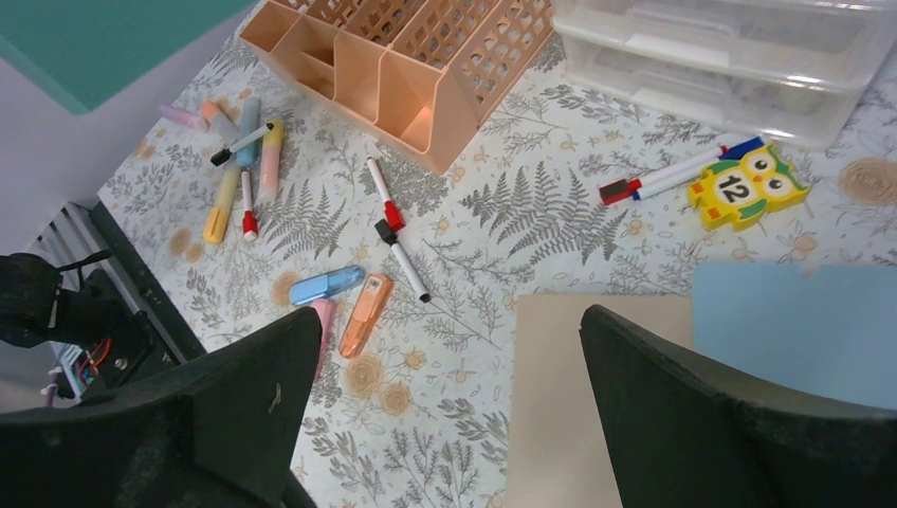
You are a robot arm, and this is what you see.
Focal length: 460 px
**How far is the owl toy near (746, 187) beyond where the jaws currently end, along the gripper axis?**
~0.180 m

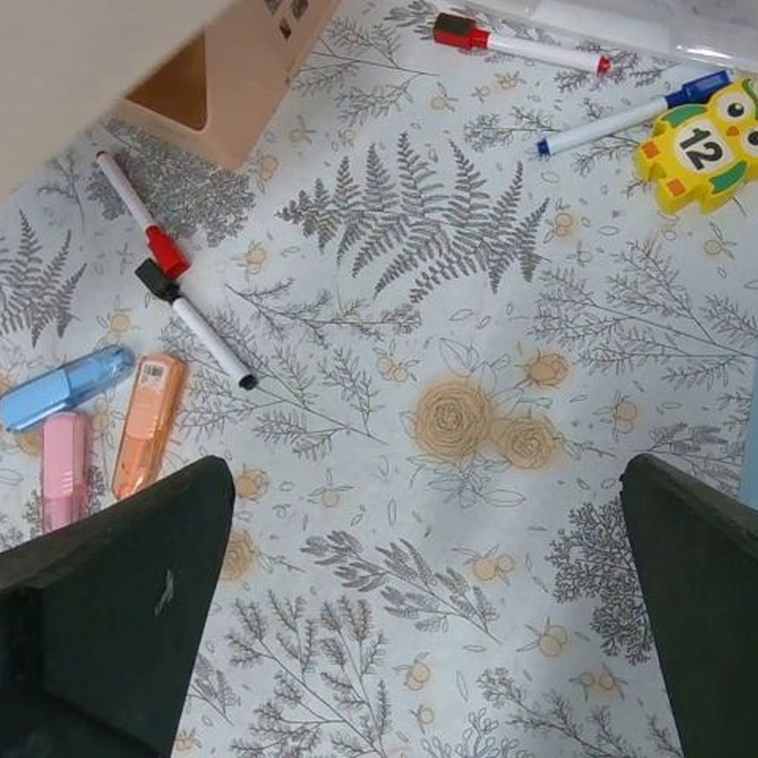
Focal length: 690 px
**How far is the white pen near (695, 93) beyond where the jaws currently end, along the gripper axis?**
~0.269 m

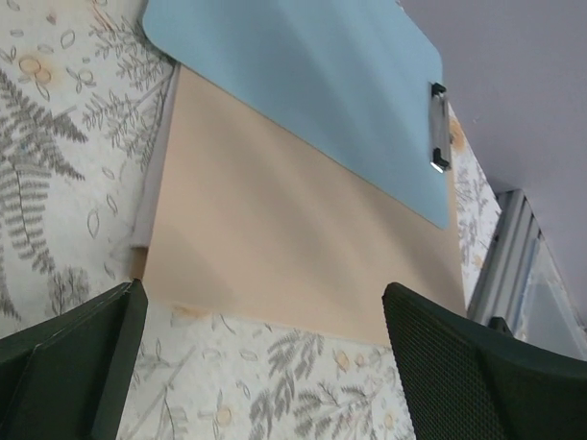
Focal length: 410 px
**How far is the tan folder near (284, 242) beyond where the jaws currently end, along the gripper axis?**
~0.075 m

